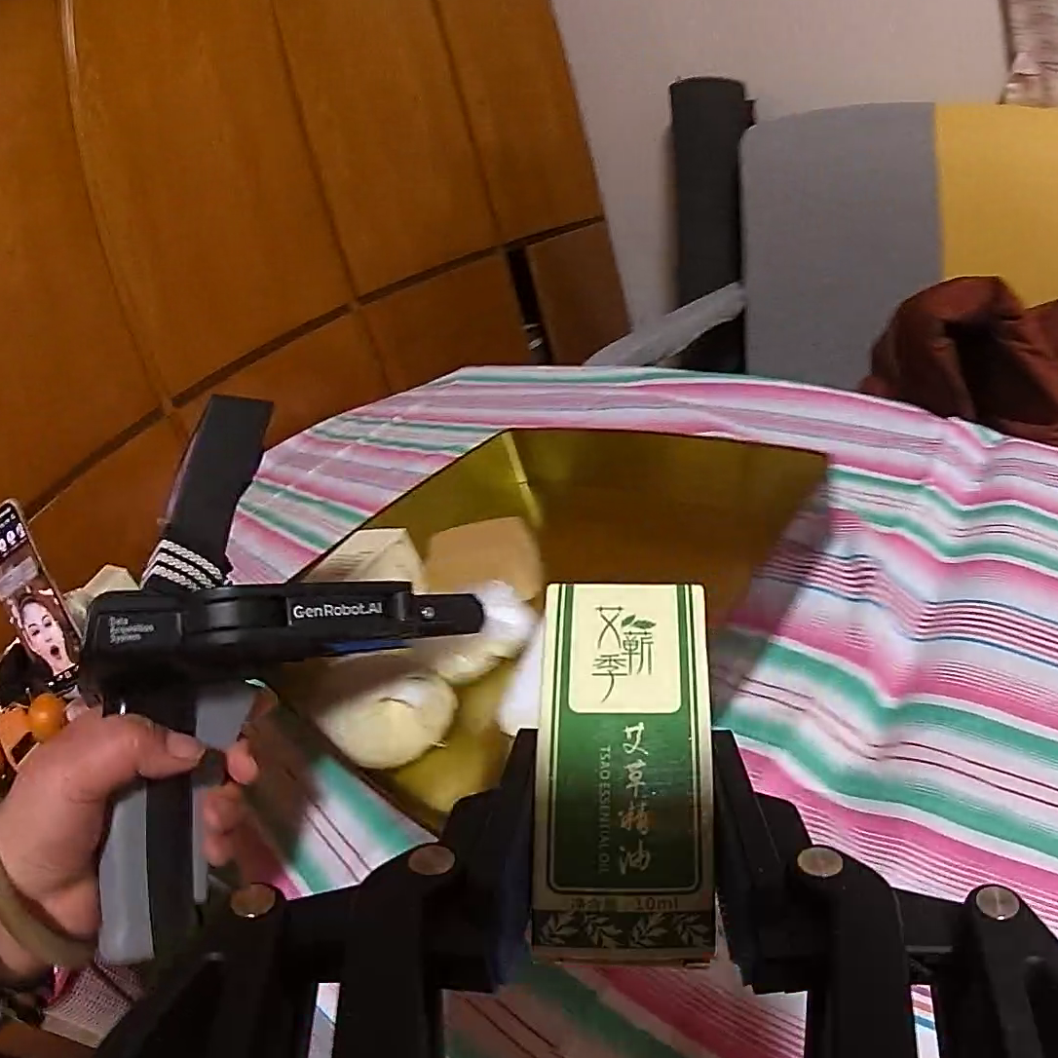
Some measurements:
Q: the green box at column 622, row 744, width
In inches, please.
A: 1.2 in
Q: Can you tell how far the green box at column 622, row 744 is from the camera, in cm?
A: 10.3 cm
